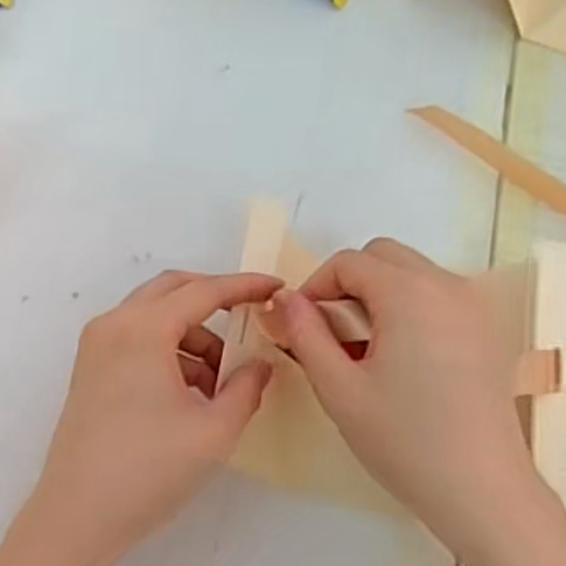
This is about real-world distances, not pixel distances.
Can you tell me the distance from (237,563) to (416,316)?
162 millimetres

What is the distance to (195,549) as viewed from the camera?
38.8cm

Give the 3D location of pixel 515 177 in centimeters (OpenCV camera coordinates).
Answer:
(13.1, -6.0, 47.2)

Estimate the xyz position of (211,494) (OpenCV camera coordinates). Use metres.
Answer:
(-0.036, 0.104, 0.393)

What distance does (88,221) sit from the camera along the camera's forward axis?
1.477 ft

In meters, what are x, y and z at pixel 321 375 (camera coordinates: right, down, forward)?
(0.014, 0.036, 0.321)

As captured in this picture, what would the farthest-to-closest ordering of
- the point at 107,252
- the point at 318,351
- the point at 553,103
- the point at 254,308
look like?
the point at 553,103, the point at 107,252, the point at 254,308, the point at 318,351

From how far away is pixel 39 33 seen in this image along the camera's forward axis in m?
0.49

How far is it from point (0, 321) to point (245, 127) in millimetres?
182

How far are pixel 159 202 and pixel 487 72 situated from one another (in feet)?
0.71

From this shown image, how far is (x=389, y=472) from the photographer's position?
30.7 centimetres

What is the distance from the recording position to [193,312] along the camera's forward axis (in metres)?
0.34

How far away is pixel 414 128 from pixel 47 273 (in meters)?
0.23

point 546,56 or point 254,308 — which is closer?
point 254,308

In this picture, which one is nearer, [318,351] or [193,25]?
[318,351]

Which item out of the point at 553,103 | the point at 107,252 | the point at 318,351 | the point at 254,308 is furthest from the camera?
the point at 553,103

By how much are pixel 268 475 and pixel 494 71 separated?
283 millimetres

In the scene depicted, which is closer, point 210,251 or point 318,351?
point 318,351

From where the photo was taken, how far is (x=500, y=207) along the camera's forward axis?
0.47 metres

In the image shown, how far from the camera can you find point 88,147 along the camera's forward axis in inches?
18.37

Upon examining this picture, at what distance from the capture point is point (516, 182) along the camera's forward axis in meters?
0.47

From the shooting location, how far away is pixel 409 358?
30.8 cm

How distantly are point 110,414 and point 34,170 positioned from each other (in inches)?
8.09
